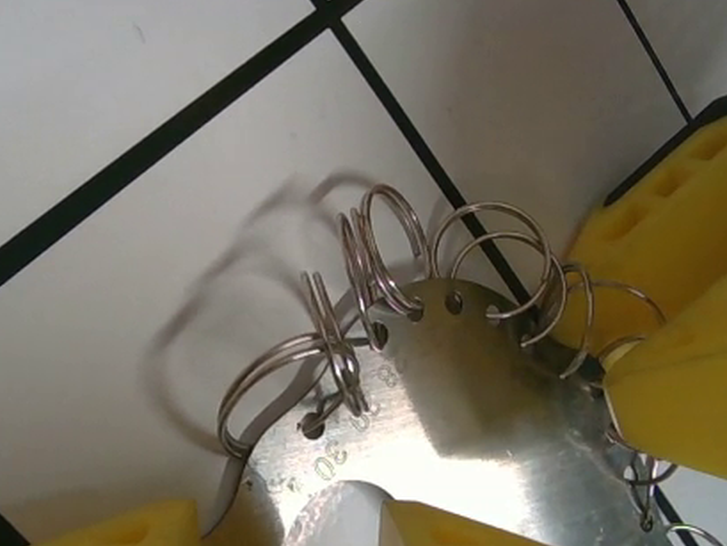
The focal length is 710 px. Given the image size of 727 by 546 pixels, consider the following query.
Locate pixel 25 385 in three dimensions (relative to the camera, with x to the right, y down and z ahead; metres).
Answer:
(-0.043, 0.014, 0.086)

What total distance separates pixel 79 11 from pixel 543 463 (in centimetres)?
11.5

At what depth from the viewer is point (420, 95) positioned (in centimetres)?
14.4

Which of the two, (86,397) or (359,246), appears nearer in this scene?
(86,397)

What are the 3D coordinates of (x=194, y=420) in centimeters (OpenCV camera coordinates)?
(-2.5, 2.2, 10.0)

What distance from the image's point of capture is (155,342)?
9.9 centimetres

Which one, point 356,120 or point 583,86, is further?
point 583,86

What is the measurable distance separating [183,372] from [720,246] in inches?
4.34

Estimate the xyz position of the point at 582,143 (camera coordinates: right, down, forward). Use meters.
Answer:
(0.053, -0.032, 0.178)

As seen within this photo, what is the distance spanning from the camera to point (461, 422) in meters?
0.131

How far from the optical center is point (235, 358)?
10.6 centimetres

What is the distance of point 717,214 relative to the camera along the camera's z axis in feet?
0.484

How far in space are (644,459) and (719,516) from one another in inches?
1.83

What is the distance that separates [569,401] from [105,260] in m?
0.097

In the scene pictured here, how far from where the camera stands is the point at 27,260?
89mm

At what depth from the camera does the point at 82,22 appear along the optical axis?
0.327 feet

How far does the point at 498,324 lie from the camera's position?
140mm

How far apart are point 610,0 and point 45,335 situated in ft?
0.581

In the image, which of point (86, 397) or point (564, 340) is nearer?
point (86, 397)

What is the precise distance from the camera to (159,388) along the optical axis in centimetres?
9.8

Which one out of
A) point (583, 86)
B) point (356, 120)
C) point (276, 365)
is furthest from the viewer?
point (583, 86)

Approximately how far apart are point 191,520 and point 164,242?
0.040 meters

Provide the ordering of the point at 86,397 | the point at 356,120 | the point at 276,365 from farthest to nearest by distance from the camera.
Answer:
the point at 356,120 → the point at 276,365 → the point at 86,397
